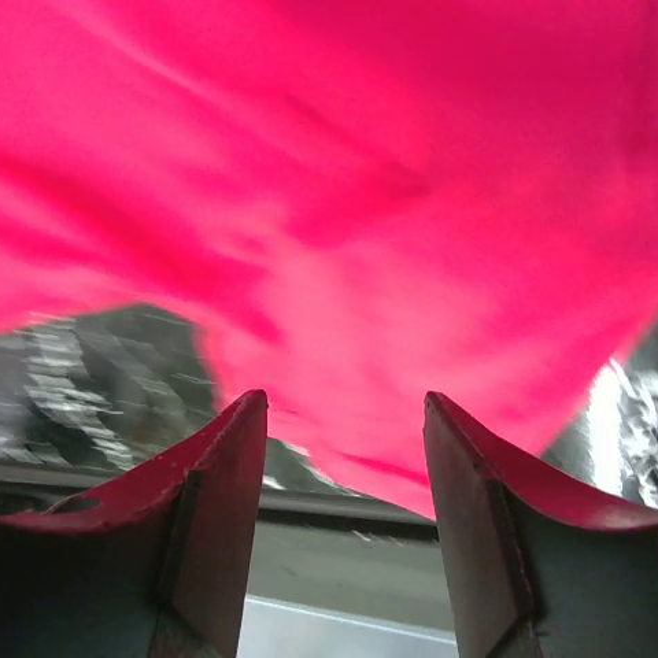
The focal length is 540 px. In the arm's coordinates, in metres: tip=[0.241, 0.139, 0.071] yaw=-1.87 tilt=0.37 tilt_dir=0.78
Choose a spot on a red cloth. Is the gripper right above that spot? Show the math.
Red cloth: at (399, 199)
Where the gripper would land: (400, 280)
Error right in the picture ≈ -0.002 m
Error up in the picture ≈ 0.032 m
Picture right, in the arm's axes = (cos(yaw), sin(yaw)) = (cos(-1.87), sin(-1.87)) = (-0.295, -0.956)
Picture up, in the arm's axes = (-sin(yaw), cos(yaw)) = (0.956, -0.295)
Move = error right · picture right + error up · picture up = -0.002 · (-0.295, -0.956) + 0.032 · (0.956, -0.295) = (0.031, -0.008) m
Goal = tip + move = (0.241, 0.139) + (0.031, -0.008) = (0.272, 0.131) m
Length of the move = √(0.031² + (-0.008)²) = 0.032 m
Lined up (within 0.02 m)? 0.032 ≥ 0.02, so no
